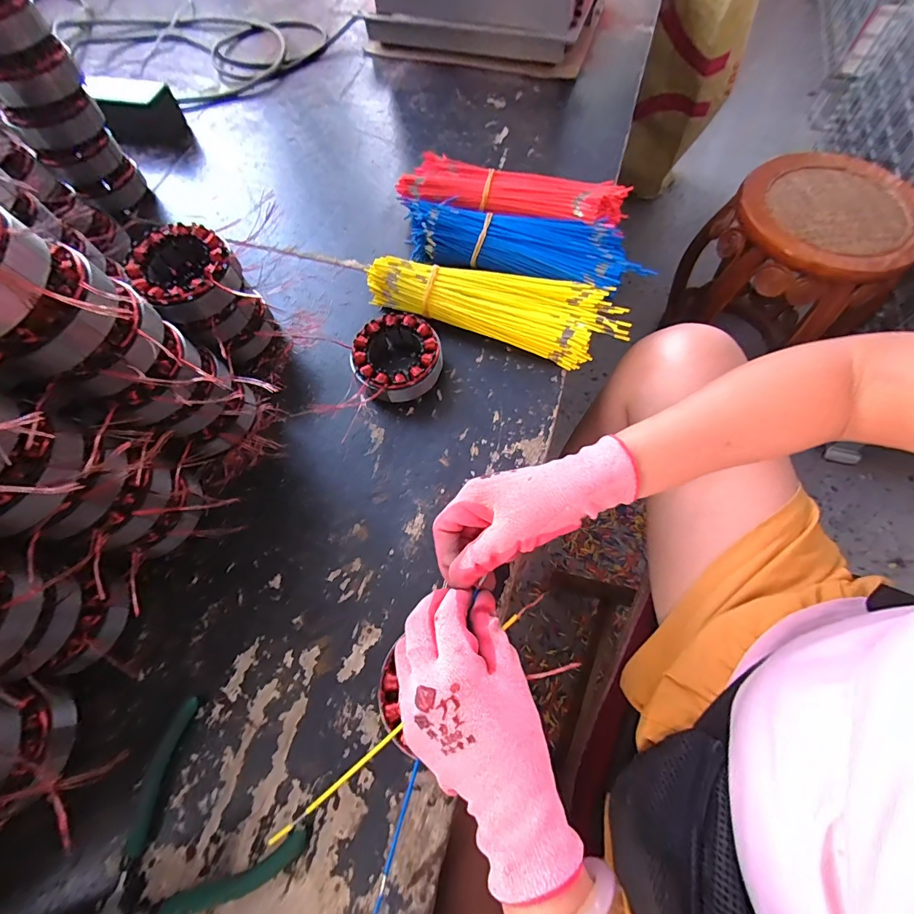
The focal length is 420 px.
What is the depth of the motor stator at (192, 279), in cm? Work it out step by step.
Opposite edges: (149, 234), (224, 309)
Real size ≈ 9.6 cm
Size in the image = √((224 − 149)² + (309 − 234)²) = 106 px
Depth = focal length × real size / size in the image = 420 × 9.6 / 106 = 38.0 cm
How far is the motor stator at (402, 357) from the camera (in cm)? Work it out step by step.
Opposite edges: (350, 357), (442, 357)
Real size ≈ 9.5 cm
Size in the image = 442 − 350 = 92 px
Depth = focal length × real size / size in the image = 420 × 9.5 / 92 = 43.4 cm
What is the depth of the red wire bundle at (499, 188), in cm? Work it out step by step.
Opposite edges: (398, 179), (625, 216)
Real size ≈ 28.0 cm
Size in the image = √((625 − 398)² + (216 − 179)²) = 230 px
Depth = focal length × real size / size in the image = 420 × 28.0 / 230 = 51.1 cm
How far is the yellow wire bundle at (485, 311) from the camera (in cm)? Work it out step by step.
Opposite edges: (370, 300), (629, 336)
Real size ≈ 27.8 cm
Size in the image = √((629 − 370)² + (336 − 300)²) = 261 px
Depth = focal length × real size / size in the image = 420 × 27.8 / 261 = 44.7 cm
